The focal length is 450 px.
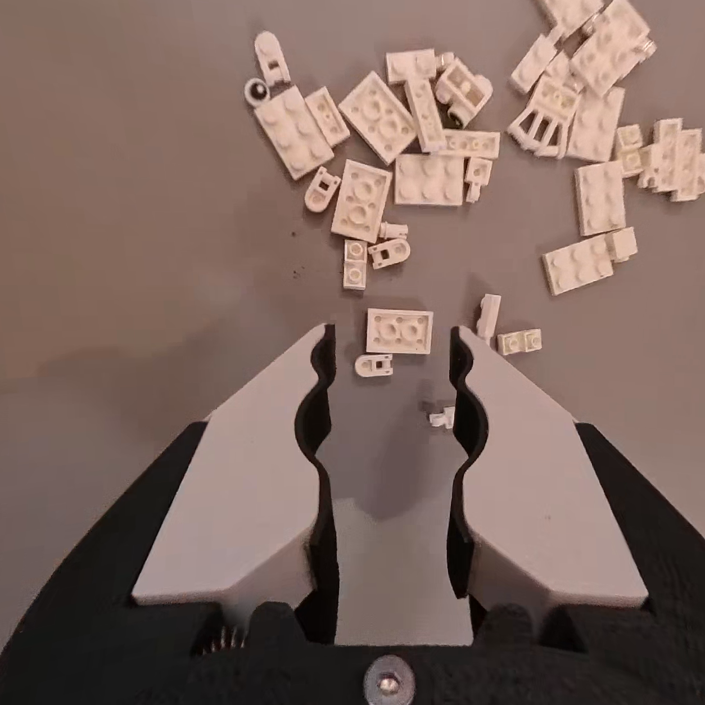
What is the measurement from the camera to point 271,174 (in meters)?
0.162

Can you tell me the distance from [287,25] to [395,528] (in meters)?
0.187

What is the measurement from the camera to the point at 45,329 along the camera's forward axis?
17.0cm

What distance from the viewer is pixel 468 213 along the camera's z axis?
0.538 ft

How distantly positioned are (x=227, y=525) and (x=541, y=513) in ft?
0.167

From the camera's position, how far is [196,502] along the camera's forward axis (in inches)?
3.09

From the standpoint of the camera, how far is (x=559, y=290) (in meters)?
0.166

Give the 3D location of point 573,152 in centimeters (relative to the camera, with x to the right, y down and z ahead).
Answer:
(7.9, -7.0, 15.6)

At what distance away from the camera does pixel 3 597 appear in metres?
0.189

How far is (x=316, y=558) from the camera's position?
72 mm

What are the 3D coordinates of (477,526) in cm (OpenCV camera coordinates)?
(2.0, 2.8, 7.0)

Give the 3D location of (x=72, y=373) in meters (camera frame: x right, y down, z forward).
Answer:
(-0.098, 0.009, 0.173)

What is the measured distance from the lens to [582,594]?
59 mm

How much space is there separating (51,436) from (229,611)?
146 millimetres

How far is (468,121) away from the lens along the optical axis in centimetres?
15.1

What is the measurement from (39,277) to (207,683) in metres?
0.159
